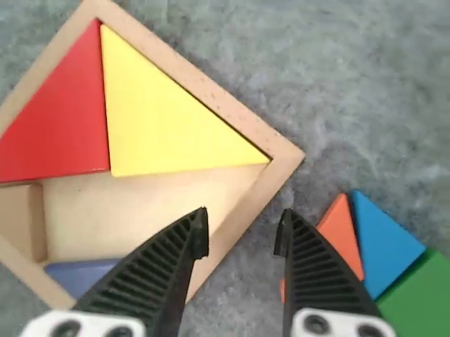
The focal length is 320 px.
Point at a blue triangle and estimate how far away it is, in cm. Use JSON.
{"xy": [389, 249], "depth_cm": 12.9}
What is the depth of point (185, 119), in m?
0.136
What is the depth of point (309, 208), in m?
0.140
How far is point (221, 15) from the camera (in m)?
0.148
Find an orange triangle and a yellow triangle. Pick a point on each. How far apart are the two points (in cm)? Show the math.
Orange triangle: at (335, 226), depth ≈ 13.2 cm
Yellow triangle: at (162, 130), depth ≈ 13.7 cm
Offset in the image plane ≈ 8.4 cm
Depth offset = 13.7 - 13.2 = 0.5 cm
Straight-line distance = √(offset in the image plane² + depth offset²) = √(8.4² + 0.5²) = 8.4 cm
